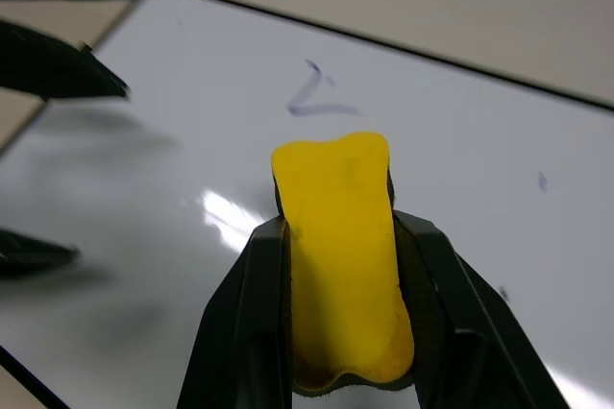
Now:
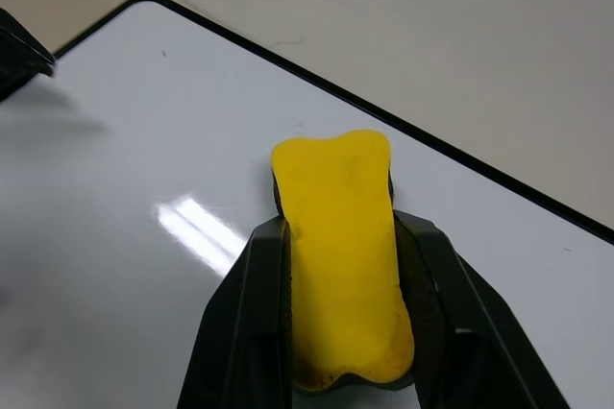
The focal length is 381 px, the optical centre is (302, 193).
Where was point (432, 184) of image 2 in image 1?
[369, 57]
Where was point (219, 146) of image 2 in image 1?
[218, 63]
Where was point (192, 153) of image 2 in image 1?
[200, 71]
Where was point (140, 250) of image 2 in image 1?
[177, 136]
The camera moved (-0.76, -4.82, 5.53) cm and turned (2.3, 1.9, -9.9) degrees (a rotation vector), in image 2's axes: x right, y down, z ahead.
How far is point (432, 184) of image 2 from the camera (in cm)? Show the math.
Same point in image 1: (369, 57)
Lens distortion: small
Corrected for the turn = (369, 57) rotated by (-2.3, -1.9, 9.9) degrees = (376, 87)
Disparity in y = 87 − 184 = -97 px
Pixels from centre = 87 − 193 = -106 px
Depth = (focal length × move down − pixels from centre × move ahead) ÷ disparity = (381 × (-4.82) − (-106) × 5.53) ÷ (-97) = (-1836.42 − (-586.18)) ÷ (-97) = -1250.24 ÷ (-97) = 12.9 cm
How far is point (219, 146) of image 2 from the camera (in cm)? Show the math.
Same point in image 1: (218, 63)
Lens distortion: small
Corrected for the turn = (218, 63) rotated by (-2.3, -1.9, 9.9) degrees = (228, 66)
Disparity in y = 66 − 146 = -80 px
Pixels from centre = 66 − 193 = -127 px
Depth = (focal length × move down − pixels from centre × move ahead) ÷ disparity = (381 × (-4.82) − (-127) × 5.53) ÷ (-80) = (-1836.42 − (-702.31)) ÷ (-80) = -1134.11 ÷ (-80) = 14.2 cm
